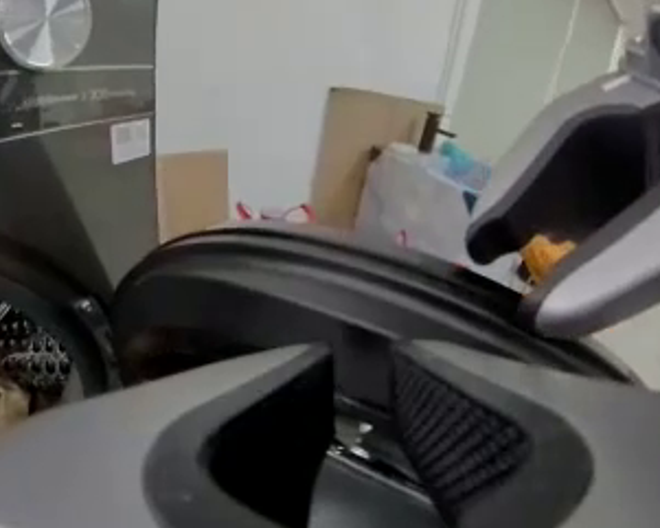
Pixel [237, 49] closer than pixel [551, 121]? -> no
Say the depth of pixel [281, 296]. (Unit: inches) Leave out the unit. -> 4.5
Tell me if pixel [297, 145] is beyond 80 inches from the camera. -> no
Estimate the distance from the camera to pixel [58, 176]. (Unit: inches) Leave out the unit. -> 7.8
Estimate how far from the lens pixel [538, 198] is. (Unit: inches) Leave out the unit. -> 5.0
Pixel [58, 176] to pixel [538, 198], how far in inches? Leave out the unit. -> 11.8
